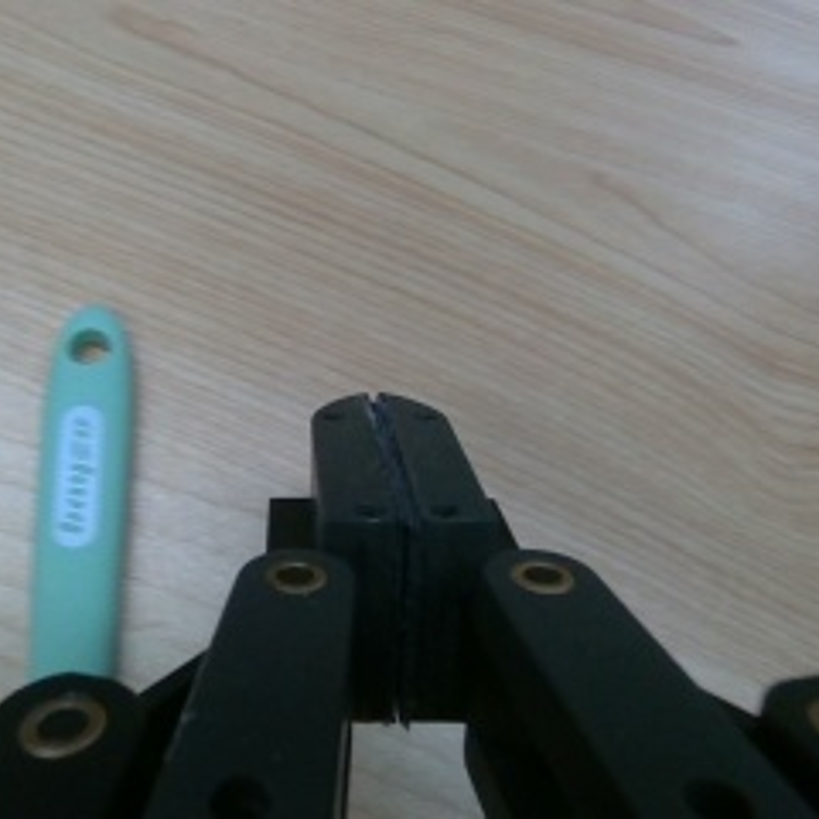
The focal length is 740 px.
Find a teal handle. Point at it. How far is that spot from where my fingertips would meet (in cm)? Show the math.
Where the fingertips would meet: at (367, 452), depth ≈ 11.2 cm
Teal handle: at (83, 516), depth ≈ 12.2 cm
Forward = object depth − fingertip depth = 12.2 − 11.2 = 1.0 cm
Right of the fingertips ≈ -4.6 cm
Down from the fingertips ≈ 1.1 cm
Distance = √(forward² + right² + down²) = √(1.0² + (-4.6)² + 1.1²) = 4.8 cm
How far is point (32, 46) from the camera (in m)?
0.167
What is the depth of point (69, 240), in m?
0.149
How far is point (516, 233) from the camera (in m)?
0.158
